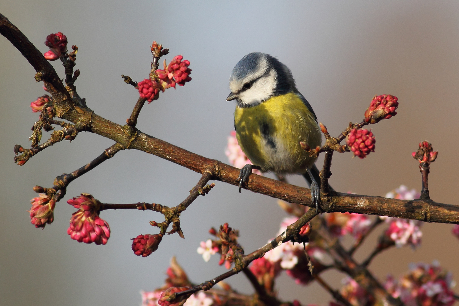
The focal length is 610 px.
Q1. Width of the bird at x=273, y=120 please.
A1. about 4.3 cm

